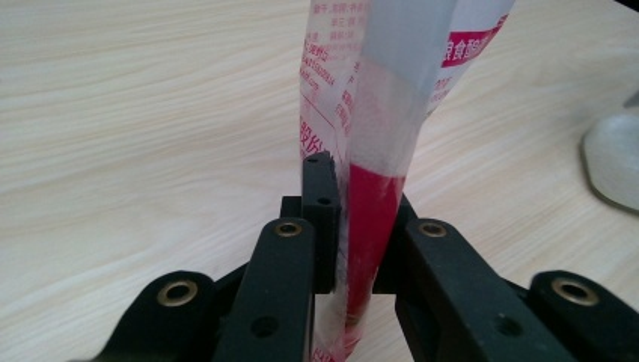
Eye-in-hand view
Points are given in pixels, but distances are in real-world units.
distance the point at <284, 76> to the point at <525, 104>: 202 mm
depth reading for the point at <440, 228>: 77 mm
estimated depth of the point at <523, 119>: 260 mm
closest to lens, the point at <97, 263> or the point at <284, 76>: the point at <97, 263>
the point at <556, 278> observed depth: 60 mm
